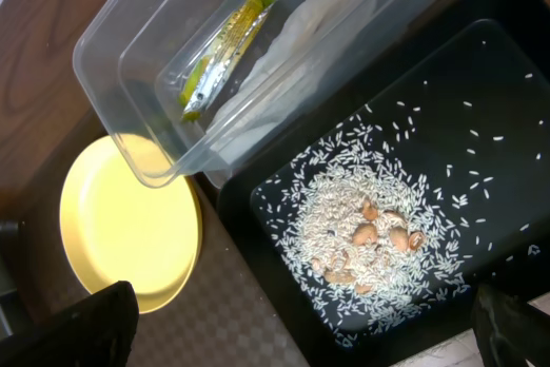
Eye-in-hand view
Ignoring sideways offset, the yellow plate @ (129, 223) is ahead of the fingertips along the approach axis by 9.7 inches.
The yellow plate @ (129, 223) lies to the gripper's left.
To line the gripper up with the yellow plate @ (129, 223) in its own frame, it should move 7.4 inches left and 4.6 inches down.
